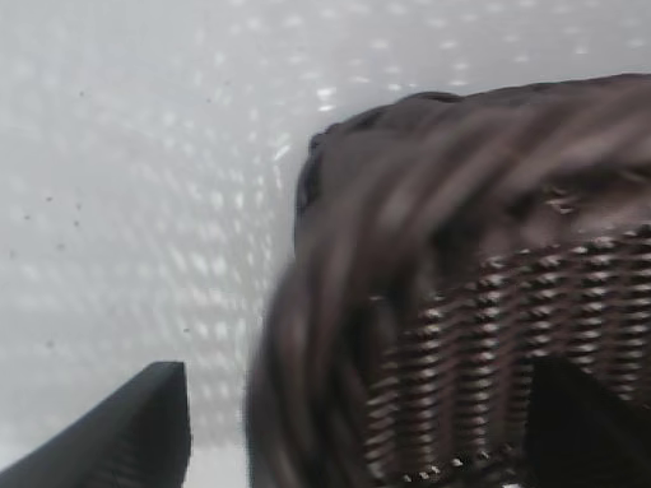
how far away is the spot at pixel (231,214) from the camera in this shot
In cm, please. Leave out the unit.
17.3
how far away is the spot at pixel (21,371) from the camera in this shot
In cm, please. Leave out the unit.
17.4
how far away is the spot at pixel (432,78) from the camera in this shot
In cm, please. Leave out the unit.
17.4
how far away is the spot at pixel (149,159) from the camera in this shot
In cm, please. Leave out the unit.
16.0
